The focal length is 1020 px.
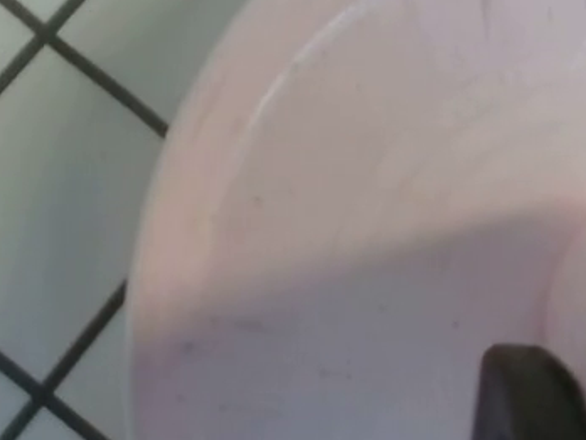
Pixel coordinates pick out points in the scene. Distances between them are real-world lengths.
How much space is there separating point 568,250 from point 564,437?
0.122 m

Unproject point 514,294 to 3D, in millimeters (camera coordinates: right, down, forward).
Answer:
(44, 15, 210)

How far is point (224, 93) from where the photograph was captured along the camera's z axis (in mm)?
201

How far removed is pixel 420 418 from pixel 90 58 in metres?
0.098

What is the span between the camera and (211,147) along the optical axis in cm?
20.0

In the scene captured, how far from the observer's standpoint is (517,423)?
0.095m

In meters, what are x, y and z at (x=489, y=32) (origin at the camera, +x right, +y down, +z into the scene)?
(0.040, -0.039, 0.214)

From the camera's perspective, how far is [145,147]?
0.205 meters

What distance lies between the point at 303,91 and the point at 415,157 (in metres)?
0.026

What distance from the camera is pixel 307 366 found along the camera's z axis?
20.3cm

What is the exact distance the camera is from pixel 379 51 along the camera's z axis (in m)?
0.212

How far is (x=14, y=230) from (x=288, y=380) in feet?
0.200

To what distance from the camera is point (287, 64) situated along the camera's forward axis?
20.8 centimetres

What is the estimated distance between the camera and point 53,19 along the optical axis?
0.205 metres

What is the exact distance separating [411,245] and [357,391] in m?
0.031

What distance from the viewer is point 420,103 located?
213 millimetres

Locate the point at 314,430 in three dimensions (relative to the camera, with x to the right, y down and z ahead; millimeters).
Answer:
(4, 41, 202)
